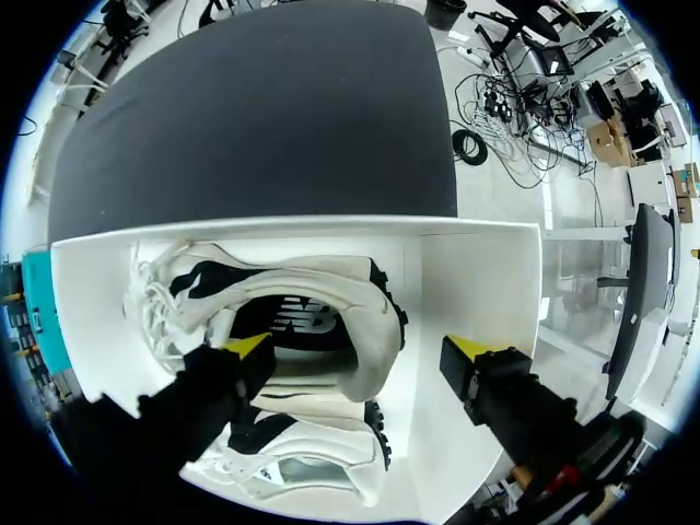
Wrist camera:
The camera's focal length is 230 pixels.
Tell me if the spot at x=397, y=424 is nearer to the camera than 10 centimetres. Nope.
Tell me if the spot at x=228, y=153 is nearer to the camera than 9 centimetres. Nope.
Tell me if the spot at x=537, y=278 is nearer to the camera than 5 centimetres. Nope.
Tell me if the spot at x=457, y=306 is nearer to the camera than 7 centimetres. Nope.
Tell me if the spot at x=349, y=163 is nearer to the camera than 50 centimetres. Yep.
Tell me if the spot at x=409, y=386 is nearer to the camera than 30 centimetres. Yep.
